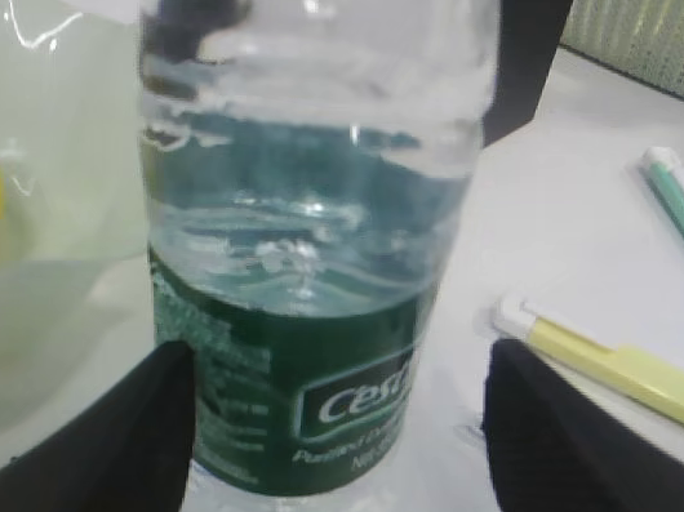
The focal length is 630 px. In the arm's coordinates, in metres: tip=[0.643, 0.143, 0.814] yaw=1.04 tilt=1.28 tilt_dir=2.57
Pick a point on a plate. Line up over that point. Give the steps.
Plate: at (38, 72)
Where the gripper would land: (321, 483)
Error right in the image ≈ -0.117 m
Error up in the image ≈ 0.160 m
Image right, in the arm's axes = (cos(yaw), sin(yaw)) = (cos(1.04), sin(1.04)) = (0.506, 0.862)
Image up, in the arm's axes = (-sin(yaw), cos(yaw)) = (-0.862, 0.506)
Move = error right × image right + error up × image up = -0.117 × (0.506, 0.862) + 0.160 × (-0.862, 0.506) = (-0.197, -0.020) m
Goal = tip + move = (0.643, 0.143) + (-0.197, -0.020) = (0.446, 0.123) m
Length of the move = √((-0.197)² + (-0.020)²) = 0.198 m
Already lined up (within 0.02 m)? 0.198 ≥ 0.02, so no
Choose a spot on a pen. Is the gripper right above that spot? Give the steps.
Pen: at (629, 369)
Where the gripper would land: (321, 483)
Error right in the image ≈ 0.082 m
Error up in the image ≈ 0.036 m
Image right, in the arm's axes = (cos(yaw), sin(yaw)) = (cos(1.04), sin(1.04)) = (0.506, 0.862)
Image up, in the arm's axes = (-sin(yaw), cos(yaw)) = (-0.862, 0.506)
Move = error right × image right + error up × image up = 0.082 × (0.506, 0.862) + 0.036 × (-0.862, 0.506) = (0.010, 0.089) m
Goal = tip + move = (0.643, 0.143) + (0.010, 0.089) = (0.653, 0.232) m
Length of the move = √(0.010² + 0.089²) = 0.090 m
Lined up (within 0.02 m)? 0.090 ≥ 0.02, so no
